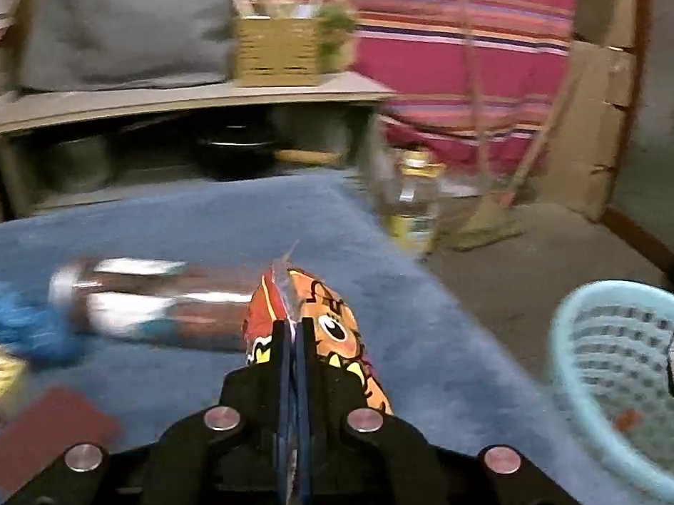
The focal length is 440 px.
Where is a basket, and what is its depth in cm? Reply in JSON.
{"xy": [649, 399], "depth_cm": 34.4}
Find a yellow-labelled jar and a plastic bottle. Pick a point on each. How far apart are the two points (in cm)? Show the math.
Yellow-labelled jar: at (410, 207), depth ≈ 116.9 cm
Plastic bottle: at (150, 307), depth ≈ 27.7 cm
Difference in the image plane ≈ 42.8 cm
Depth difference = 116.9 - 27.7 = 89.2 cm
Distance = √(difference in the image plane² + depth difference²) = √(42.8² + 89.2²) = 98.9 cm
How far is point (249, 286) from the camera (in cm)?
28.6
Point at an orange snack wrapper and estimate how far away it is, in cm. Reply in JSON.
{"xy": [342, 335], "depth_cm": 14.0}
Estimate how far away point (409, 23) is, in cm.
119.1
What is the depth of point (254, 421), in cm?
8.2
